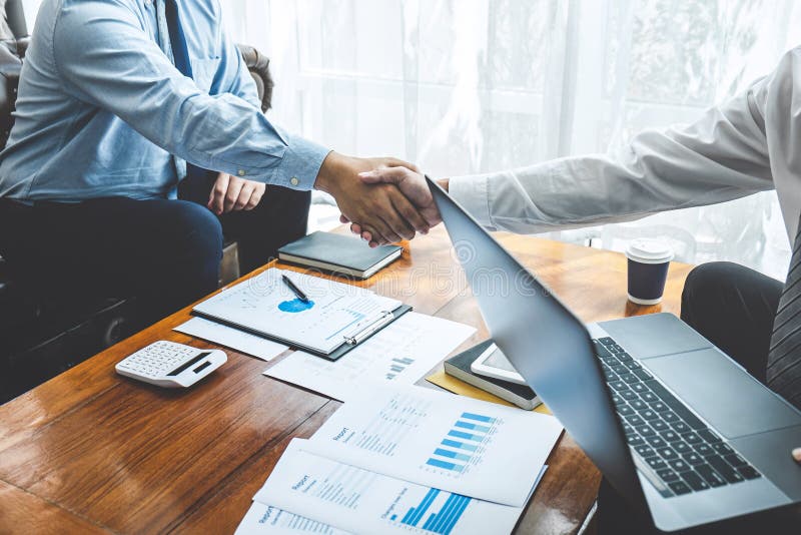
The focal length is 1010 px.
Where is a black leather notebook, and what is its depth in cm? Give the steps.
Position in the image: (338, 254)
Edges: (278, 249), (398, 256)
Size in the image = sqrt((398 - 278)^2 + (256 - 249)^2) = 120 px
Real size ≈ 19.4 cm
Depth = focal length * real size / size in the image = 1010 * 19.4 / 120 = 163.3 cm
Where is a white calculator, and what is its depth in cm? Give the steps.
Position in the image: (171, 364)
Edges: (116, 367), (227, 359)
Size in the image = sqrt((227 - 116)^2 + (367 - 359)^2) = 111 px
Real size ≈ 13.9 cm
Depth = focal length * real size / size in the image = 1010 * 13.9 / 111 = 126.5 cm
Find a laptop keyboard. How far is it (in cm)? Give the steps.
Position in the image: (667, 430)
Edges: (593, 342), (721, 486)
Size in the image = sqrt((721 - 593)^2 + (486 - 342)^2) = 193 px
Real size ≈ 20.3 cm
Depth = focal length * real size / size in the image = 1010 * 20.3 / 193 = 106.2 cm
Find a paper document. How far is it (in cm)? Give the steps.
Position in the image: (441, 442)
Edges: (322, 426), (547, 456)
Size in the image = sqrt((547 - 322)^2 + (456 - 426)^2) = 227 px
Real size ≈ 25.1 cm
Depth = focal length * real size / size in the image = 1010 * 25.1 / 227 = 111.7 cm
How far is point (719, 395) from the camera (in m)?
1.12
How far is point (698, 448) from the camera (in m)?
1.04
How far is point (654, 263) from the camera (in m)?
1.40
